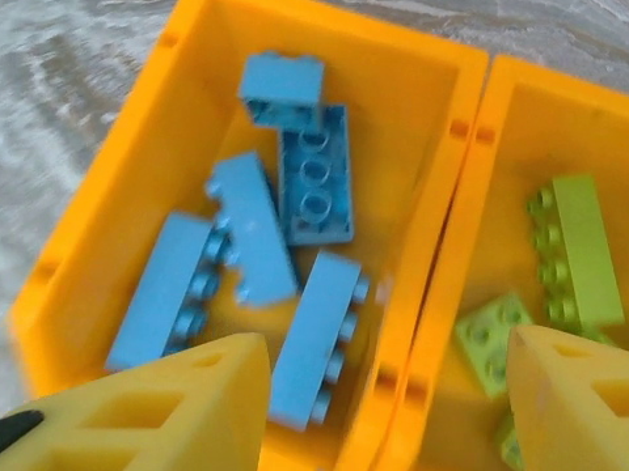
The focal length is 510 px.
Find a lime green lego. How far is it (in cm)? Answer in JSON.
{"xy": [570, 237], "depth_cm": 21.9}
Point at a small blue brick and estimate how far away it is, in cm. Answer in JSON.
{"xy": [239, 185], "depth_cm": 21.7}
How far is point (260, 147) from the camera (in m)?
0.254
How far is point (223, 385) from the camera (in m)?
0.071
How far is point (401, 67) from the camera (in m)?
0.204
